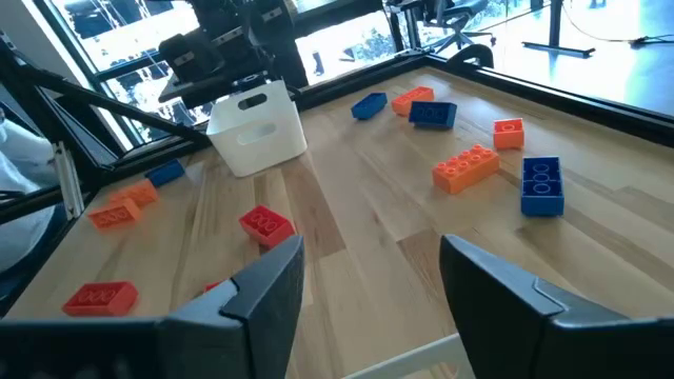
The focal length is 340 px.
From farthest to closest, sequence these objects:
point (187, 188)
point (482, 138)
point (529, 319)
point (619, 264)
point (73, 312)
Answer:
point (187, 188), point (482, 138), point (73, 312), point (619, 264), point (529, 319)

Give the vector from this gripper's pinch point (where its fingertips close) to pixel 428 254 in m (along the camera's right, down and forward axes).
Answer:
(0.065, 0.038, 0.195)

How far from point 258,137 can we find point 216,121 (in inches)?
4.42

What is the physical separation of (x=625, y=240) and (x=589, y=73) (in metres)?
2.880

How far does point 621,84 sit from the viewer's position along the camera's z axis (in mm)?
2214

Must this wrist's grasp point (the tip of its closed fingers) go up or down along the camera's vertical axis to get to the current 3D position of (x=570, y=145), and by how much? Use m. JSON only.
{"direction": "up", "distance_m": 0.068}

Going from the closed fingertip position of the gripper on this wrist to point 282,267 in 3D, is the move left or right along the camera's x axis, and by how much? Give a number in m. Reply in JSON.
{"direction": "left", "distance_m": 0.025}

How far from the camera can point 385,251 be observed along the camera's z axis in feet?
1.055

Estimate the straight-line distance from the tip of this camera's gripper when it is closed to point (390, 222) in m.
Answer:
0.246

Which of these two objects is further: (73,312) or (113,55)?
(113,55)

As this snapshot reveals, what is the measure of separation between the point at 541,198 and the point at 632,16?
13.235 feet

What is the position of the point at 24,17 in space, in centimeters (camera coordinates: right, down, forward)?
(-224.4, -121.9, 239.0)

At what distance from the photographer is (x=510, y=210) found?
32.1 cm

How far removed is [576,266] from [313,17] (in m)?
0.995

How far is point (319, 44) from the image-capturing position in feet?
10.807

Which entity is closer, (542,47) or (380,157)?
(380,157)

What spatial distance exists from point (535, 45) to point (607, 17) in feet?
2.513

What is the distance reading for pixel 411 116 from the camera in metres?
0.505

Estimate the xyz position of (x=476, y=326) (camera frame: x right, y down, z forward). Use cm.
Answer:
(3.2, 3.3, 8.2)

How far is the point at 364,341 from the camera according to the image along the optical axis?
0.831ft

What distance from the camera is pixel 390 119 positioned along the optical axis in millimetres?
564

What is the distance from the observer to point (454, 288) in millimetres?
94

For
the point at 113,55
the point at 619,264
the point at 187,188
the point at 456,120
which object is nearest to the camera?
the point at 619,264

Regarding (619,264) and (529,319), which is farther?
(619,264)

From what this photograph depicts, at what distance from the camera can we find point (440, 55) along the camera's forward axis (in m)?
0.717

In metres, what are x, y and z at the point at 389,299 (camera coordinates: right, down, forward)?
(0.037, 0.088, 0.278)

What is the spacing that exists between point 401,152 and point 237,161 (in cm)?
24.4
